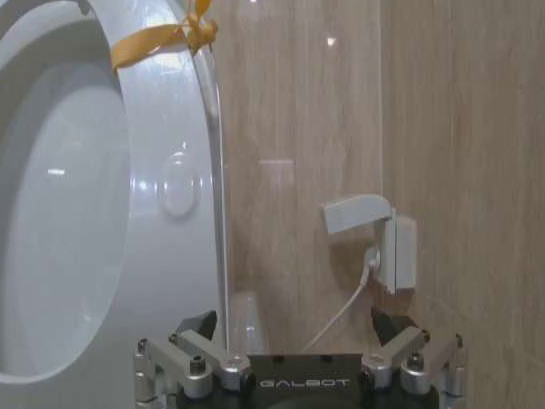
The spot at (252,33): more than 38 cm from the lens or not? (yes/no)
yes
